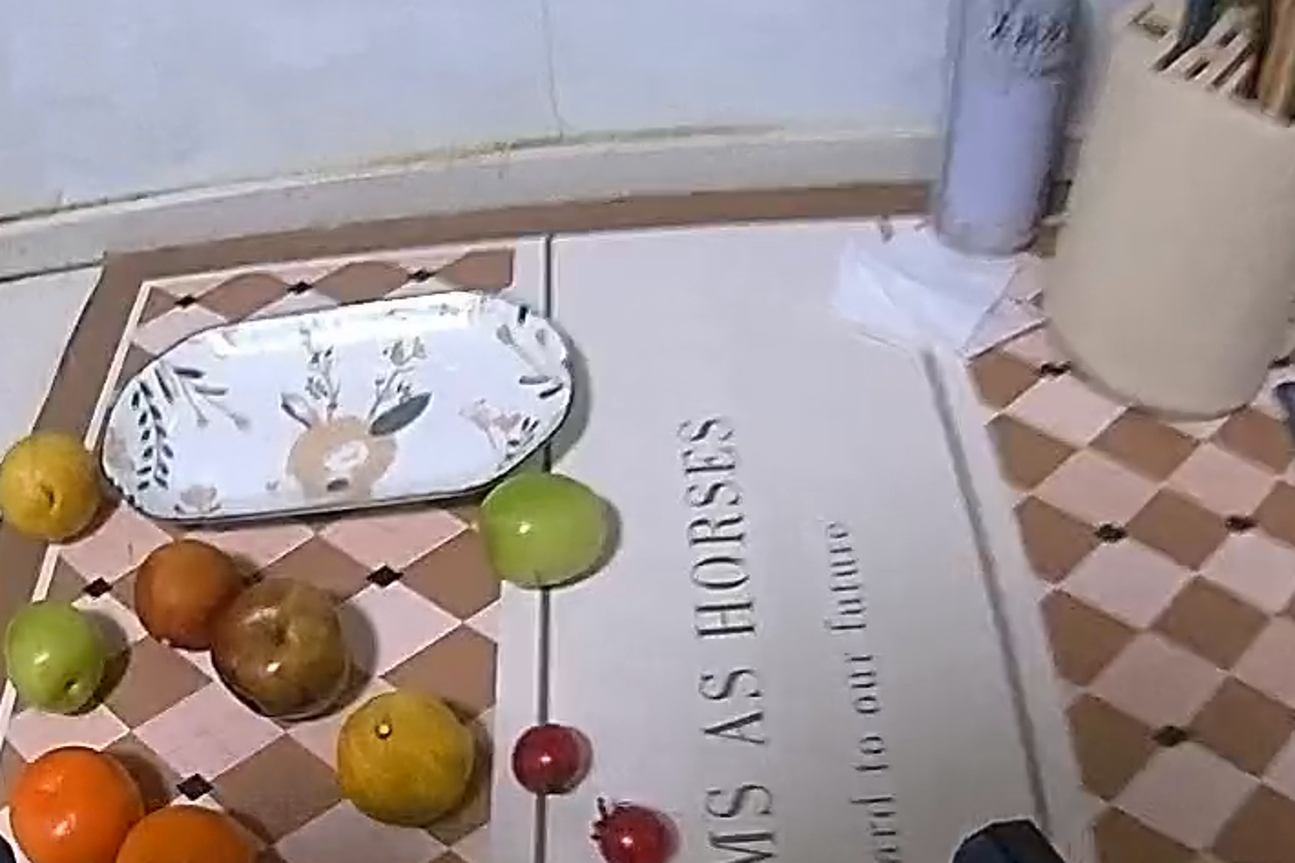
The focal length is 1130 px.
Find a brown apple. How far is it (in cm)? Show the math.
Pixel: (283, 646)
Edge pixels: (240, 700), (338, 602)
Span in the image = √((338 - 240)² + (700 - 602)²) = 139 px
Physical span ≈ 6.4 cm
Distance = focal length · physical span / span in the image = 1130 · 6.4 / 139 = 52.0 cm
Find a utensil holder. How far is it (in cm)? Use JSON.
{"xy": [1201, 218], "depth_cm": 47.2}
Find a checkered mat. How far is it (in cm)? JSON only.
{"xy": [1219, 728], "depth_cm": 44.8}
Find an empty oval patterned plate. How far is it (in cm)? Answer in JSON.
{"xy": [343, 431], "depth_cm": 64.3}
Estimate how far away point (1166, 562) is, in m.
0.511
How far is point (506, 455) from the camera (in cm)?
60.6
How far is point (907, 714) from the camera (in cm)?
48.8
